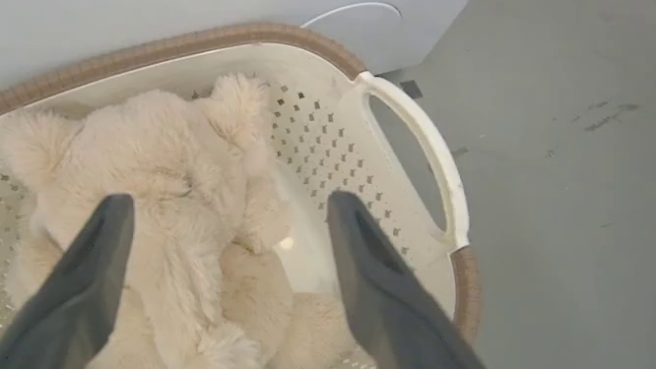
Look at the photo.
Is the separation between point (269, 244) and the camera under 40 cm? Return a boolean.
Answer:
true
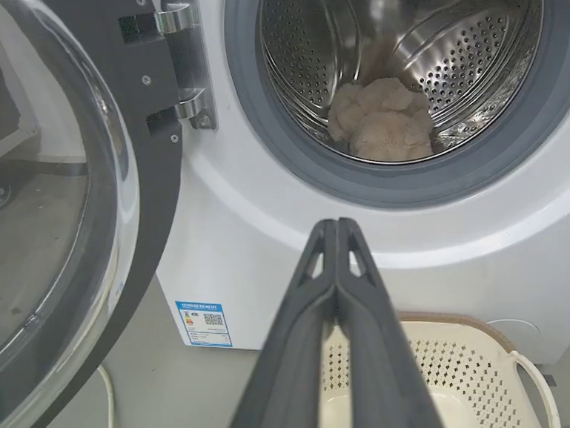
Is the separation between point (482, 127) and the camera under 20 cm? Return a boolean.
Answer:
false
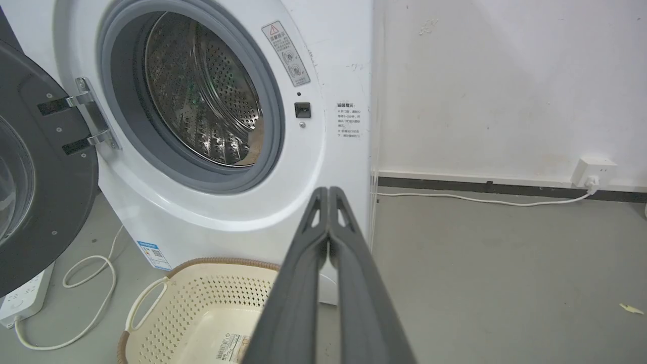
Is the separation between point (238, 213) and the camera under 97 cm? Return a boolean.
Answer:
true
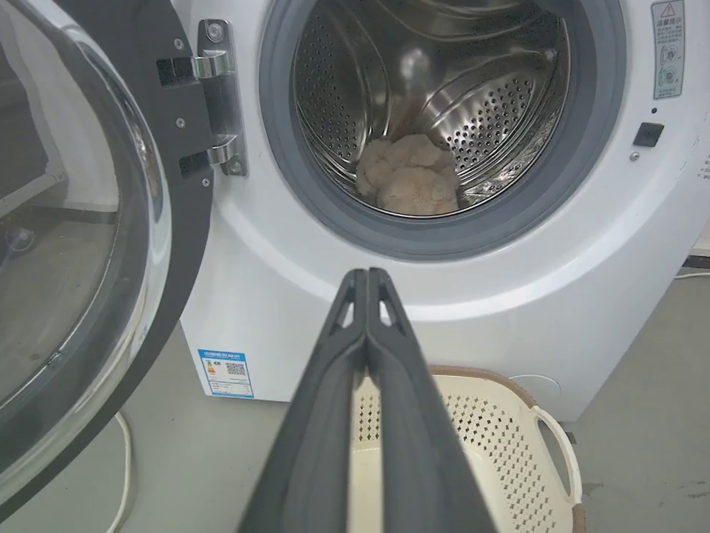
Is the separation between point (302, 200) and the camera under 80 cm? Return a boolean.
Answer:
true
